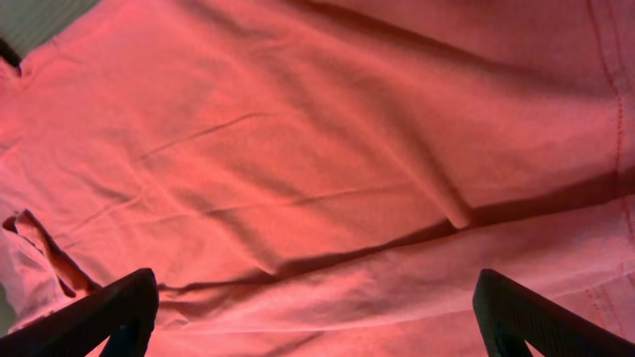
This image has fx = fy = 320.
Q1. fingertips to the red fabric at (318, 154) under 0.3 meters? Write 1 for yes and 0 for no.
A1. 1

